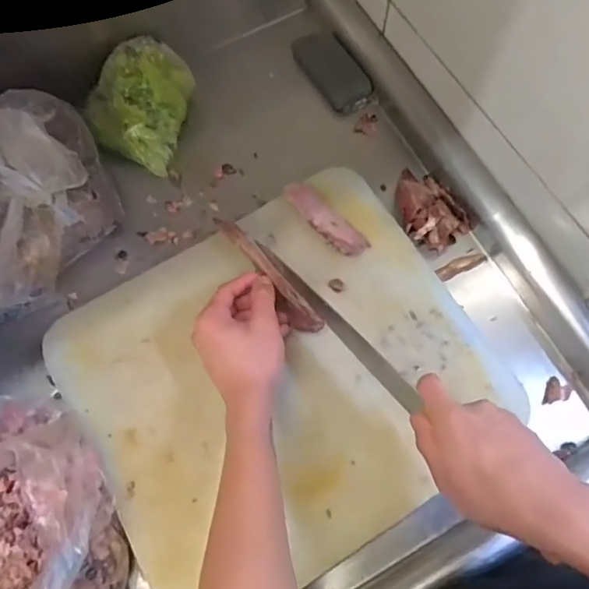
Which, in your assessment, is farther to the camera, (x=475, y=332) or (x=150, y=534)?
(x=475, y=332)

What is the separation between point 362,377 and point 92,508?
0.28m

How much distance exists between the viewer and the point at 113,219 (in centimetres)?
59.6

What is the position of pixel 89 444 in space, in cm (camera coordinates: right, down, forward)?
(-19.5, 14.3, 50.4)

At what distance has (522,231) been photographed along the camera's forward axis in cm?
57.2

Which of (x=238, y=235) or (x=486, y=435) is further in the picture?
(x=238, y=235)

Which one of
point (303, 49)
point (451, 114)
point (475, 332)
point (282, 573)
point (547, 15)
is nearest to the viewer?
point (282, 573)

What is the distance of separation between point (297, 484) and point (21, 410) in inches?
10.65

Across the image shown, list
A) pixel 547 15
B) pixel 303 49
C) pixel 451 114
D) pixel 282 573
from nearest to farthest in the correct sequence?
pixel 282 573 → pixel 547 15 → pixel 451 114 → pixel 303 49

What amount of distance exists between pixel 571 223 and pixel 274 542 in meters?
0.41

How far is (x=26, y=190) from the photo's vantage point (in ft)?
1.60

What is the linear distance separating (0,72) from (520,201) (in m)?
0.64

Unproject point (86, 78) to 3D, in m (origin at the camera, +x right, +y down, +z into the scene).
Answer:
(-0.284, -0.295, 0.721)

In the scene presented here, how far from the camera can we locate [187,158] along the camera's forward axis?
63.8 cm

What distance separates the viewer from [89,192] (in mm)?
551

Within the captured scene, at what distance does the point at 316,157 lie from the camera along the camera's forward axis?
25.10 inches

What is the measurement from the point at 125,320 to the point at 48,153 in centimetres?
17.7

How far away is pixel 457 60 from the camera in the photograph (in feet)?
1.83

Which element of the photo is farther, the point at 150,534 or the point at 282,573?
the point at 150,534

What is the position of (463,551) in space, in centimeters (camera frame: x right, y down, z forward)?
(15.6, 23.6, 48.5)

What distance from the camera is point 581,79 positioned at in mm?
451

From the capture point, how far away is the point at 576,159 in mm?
492

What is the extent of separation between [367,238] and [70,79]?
462 mm
